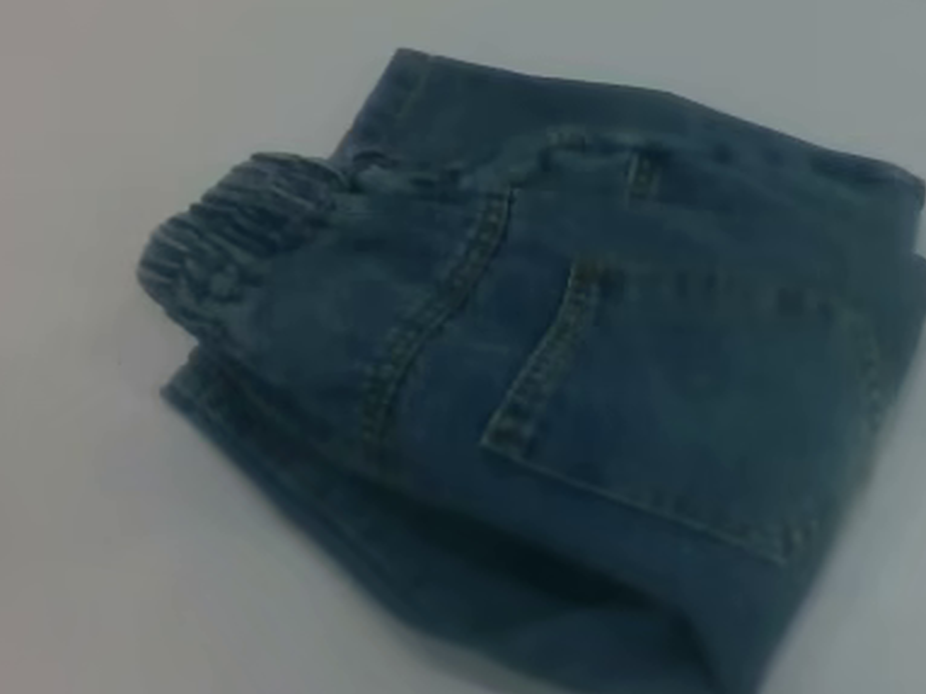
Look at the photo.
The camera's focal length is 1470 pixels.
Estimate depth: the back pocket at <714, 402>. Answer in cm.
It's roughly 52.6 centimeters from the lens.
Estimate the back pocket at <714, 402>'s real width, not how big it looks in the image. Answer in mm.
I'd say 126 millimeters.
